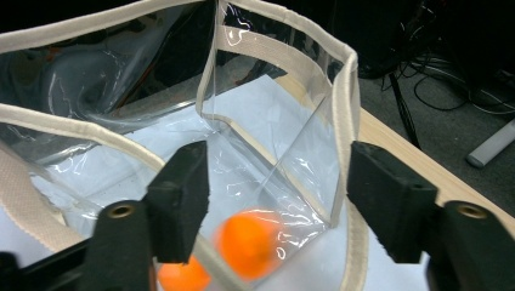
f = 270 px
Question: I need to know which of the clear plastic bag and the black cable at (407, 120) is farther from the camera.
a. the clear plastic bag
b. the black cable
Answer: b. the black cable

